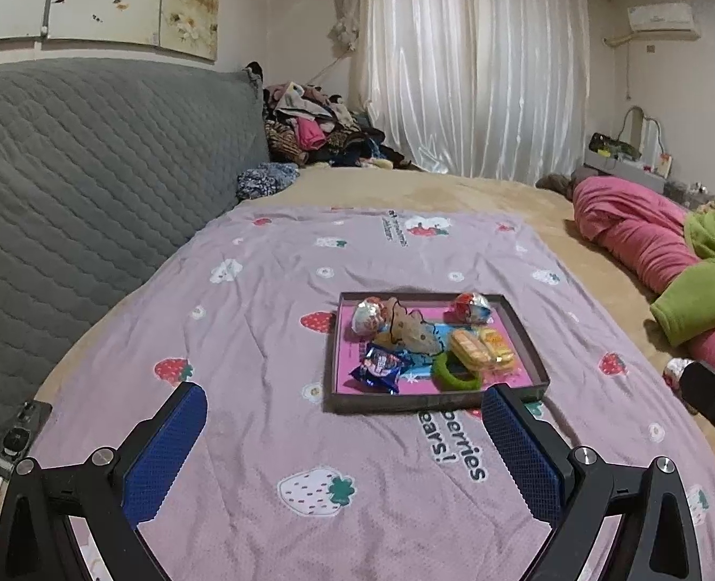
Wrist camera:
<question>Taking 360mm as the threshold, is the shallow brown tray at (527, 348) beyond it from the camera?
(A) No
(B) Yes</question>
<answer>(B) Yes</answer>
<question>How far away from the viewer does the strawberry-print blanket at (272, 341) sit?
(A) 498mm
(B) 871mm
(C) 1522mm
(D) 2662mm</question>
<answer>(A) 498mm</answer>
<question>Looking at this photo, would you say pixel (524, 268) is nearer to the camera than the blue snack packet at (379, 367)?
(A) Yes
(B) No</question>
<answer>(B) No</answer>
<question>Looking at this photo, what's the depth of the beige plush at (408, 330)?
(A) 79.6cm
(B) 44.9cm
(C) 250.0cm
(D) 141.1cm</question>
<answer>(B) 44.9cm</answer>
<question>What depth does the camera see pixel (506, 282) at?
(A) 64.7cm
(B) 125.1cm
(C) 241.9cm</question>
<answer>(A) 64.7cm</answer>
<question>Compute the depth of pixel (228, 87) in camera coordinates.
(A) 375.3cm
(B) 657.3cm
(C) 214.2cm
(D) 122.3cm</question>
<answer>(D) 122.3cm</answer>
